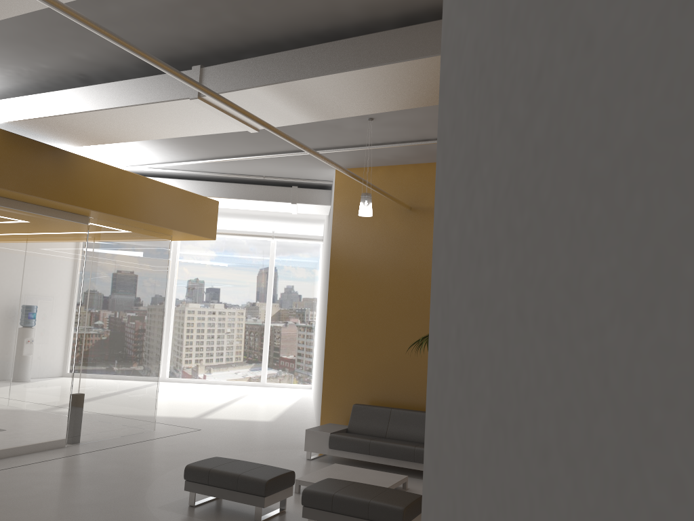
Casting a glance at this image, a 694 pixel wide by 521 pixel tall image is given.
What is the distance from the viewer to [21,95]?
739cm

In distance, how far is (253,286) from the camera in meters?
17.8

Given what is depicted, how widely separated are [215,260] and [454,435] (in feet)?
55.4

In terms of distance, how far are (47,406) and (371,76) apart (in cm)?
637

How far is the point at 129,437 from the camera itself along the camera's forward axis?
30.6 feet

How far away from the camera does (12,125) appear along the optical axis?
7.13m

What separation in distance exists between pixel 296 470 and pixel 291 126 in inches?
178

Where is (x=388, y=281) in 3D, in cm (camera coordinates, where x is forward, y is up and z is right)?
(939, -33, 65)

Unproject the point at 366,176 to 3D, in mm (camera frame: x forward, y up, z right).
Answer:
(9790, 1374, 326)

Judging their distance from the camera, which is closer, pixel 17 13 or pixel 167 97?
pixel 17 13

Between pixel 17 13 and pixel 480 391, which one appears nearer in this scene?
pixel 480 391

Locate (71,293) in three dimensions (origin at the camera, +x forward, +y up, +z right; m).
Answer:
(8.55, -0.47, -3.92)

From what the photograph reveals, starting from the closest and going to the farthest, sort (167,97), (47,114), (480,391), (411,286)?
(480,391)
(167,97)
(47,114)
(411,286)

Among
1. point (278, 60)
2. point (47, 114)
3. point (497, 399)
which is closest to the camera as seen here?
point (497, 399)

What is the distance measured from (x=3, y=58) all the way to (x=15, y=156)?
52.4 inches

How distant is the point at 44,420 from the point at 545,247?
8.75m

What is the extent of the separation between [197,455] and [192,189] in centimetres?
485

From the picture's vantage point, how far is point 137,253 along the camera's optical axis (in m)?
9.66

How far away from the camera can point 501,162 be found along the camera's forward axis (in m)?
1.19

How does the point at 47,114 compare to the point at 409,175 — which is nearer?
the point at 47,114

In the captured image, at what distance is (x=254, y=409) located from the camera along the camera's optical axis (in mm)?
13013

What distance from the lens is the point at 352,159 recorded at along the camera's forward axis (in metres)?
9.42

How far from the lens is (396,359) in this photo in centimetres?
919
